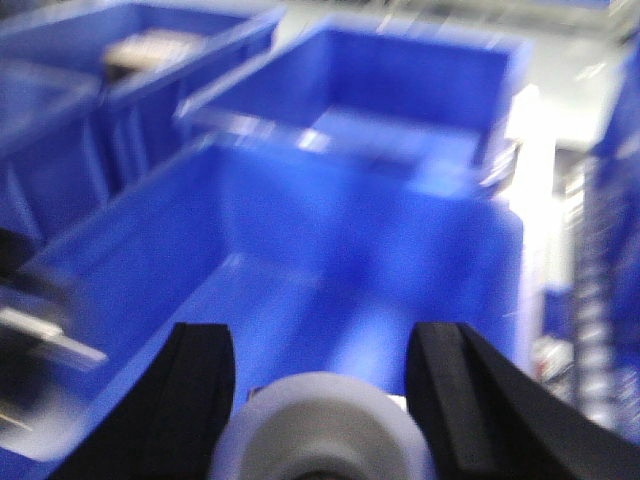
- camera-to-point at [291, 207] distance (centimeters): 53.7
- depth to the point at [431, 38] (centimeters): 85.0
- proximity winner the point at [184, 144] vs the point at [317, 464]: point at [317, 464]
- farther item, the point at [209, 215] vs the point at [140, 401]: point at [209, 215]
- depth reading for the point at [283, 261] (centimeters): 56.9
